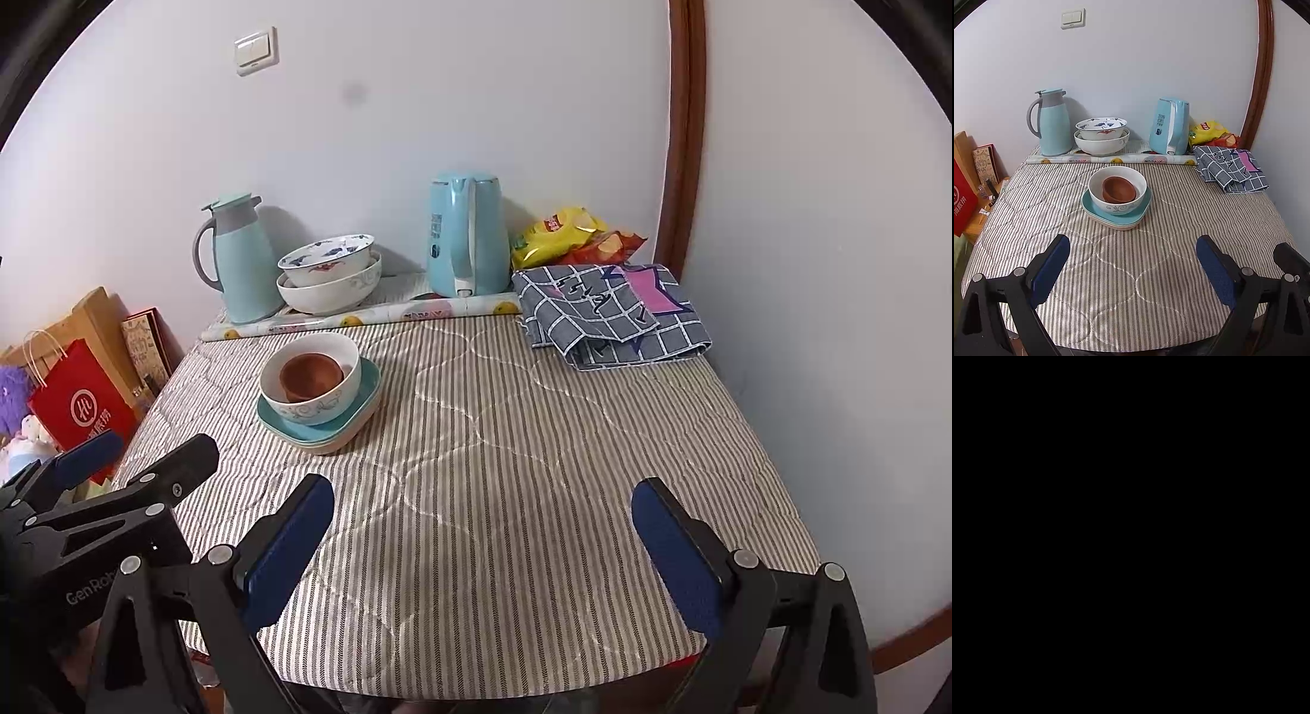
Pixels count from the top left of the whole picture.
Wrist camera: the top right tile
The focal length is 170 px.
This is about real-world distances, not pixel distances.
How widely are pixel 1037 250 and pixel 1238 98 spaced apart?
2.993ft

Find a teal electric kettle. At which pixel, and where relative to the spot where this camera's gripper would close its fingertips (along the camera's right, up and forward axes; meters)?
[1170, 127], offset (0.123, 0.208, 0.392)

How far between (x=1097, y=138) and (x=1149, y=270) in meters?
0.400

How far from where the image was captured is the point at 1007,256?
0.831 ft

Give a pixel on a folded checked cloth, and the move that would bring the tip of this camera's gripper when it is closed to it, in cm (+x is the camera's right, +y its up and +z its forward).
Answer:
(1232, 170), offset (33.5, 7.6, 36.7)

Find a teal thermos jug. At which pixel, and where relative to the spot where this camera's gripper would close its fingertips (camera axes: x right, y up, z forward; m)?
[1054,123], offset (-0.261, 0.230, 0.374)

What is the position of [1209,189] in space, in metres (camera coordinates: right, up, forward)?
(0.232, -0.030, 0.469)

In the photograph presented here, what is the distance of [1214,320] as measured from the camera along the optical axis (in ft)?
0.599

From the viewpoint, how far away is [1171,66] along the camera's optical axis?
529 mm

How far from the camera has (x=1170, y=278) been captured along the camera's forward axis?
0.257 metres

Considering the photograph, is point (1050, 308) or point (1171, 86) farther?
point (1171, 86)

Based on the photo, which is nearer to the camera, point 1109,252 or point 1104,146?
point 1109,252

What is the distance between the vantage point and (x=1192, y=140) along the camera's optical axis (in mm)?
603

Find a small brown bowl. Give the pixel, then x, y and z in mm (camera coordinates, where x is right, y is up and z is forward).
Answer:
[1118,189], at (-28, -24, 357)

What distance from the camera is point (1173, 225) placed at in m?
0.358

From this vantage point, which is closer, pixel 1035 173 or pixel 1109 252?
pixel 1109 252

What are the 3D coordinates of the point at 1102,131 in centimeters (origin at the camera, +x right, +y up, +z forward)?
(-8.9, 14.1, 49.3)

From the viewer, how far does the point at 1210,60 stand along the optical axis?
505mm

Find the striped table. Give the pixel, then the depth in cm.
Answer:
[1136, 287], 24.2 cm

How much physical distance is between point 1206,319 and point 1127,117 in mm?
679

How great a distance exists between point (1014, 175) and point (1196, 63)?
78.5 cm

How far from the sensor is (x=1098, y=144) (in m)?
0.493
